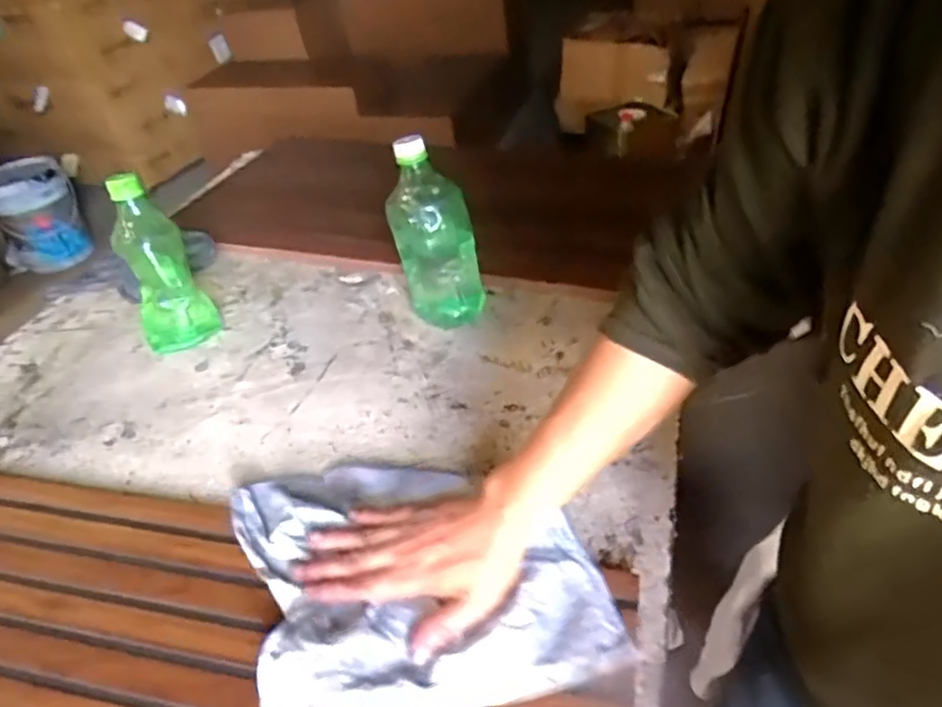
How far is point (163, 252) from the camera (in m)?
0.694
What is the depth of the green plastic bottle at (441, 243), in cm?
72.2
